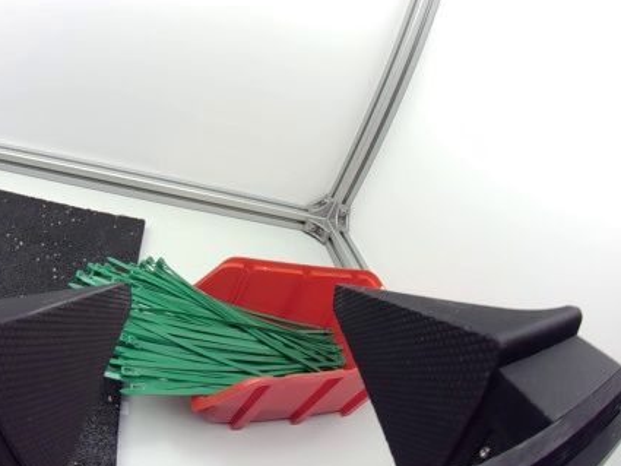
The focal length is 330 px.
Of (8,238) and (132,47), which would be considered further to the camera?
(132,47)

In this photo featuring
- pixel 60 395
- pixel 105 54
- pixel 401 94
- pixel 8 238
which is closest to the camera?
pixel 60 395

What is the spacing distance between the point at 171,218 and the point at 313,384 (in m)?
0.390

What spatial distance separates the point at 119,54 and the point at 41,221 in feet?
0.985

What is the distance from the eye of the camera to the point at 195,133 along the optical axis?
21.54 inches

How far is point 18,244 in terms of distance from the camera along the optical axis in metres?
0.312

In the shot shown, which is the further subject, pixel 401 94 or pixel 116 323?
pixel 401 94

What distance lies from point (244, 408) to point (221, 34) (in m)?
0.526

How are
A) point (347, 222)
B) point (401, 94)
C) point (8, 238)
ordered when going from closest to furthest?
point (8, 238) → point (401, 94) → point (347, 222)

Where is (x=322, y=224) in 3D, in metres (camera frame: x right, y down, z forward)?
(0.024, -0.018, 0.680)

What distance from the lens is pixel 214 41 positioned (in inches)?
18.10

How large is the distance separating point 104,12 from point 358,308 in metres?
0.566

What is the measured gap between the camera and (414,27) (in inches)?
19.56

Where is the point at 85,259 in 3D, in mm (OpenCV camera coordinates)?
(-289, 40, 361)

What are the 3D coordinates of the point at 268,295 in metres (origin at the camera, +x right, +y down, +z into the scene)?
(-0.046, 0.071, 0.369)

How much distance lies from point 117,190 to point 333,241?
0.420m

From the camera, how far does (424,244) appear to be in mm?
489

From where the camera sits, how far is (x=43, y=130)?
1.442ft

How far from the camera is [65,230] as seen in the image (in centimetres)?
37.7

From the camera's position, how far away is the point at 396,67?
0.541 metres

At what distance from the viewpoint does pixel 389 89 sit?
56.2cm

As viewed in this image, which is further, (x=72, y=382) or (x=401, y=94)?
(x=401, y=94)

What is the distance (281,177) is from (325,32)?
0.293 meters
